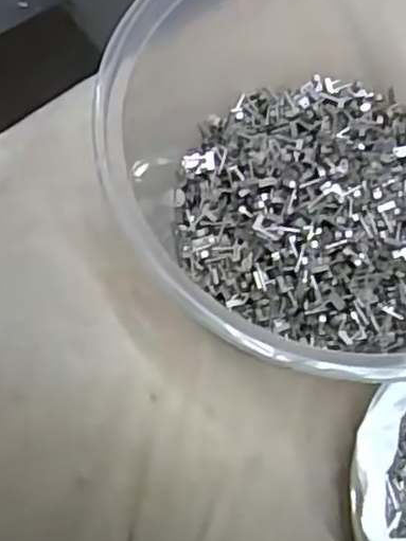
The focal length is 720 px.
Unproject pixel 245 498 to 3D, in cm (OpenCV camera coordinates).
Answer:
(1.3, 7.2, 22.3)

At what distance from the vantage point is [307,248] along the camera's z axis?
240mm

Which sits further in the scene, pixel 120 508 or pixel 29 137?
pixel 29 137

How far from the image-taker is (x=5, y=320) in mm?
246

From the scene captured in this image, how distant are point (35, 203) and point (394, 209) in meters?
0.126

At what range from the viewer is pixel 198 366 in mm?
242

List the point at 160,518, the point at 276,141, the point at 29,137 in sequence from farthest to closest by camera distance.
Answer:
1. the point at 29,137
2. the point at 276,141
3. the point at 160,518

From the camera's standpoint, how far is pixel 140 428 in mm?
232

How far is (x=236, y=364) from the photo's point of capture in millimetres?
245

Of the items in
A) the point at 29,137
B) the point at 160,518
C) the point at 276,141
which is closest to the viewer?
the point at 160,518

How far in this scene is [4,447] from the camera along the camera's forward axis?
9.10 inches

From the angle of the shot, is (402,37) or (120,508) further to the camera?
(402,37)

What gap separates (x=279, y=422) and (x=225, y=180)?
85mm

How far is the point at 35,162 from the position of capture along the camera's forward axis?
0.273 metres

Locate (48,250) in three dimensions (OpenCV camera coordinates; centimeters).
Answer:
(-5.4, -0.7, 25.5)

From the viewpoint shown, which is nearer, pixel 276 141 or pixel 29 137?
pixel 276 141

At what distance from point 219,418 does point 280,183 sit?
8.1 cm

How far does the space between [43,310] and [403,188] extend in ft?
0.424

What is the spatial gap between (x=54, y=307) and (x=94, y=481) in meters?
0.060

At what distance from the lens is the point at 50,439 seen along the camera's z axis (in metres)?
0.232

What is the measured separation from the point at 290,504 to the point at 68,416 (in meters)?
0.077

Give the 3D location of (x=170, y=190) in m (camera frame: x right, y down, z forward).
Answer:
(-0.011, -0.028, 0.258)

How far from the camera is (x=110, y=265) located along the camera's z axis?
252mm
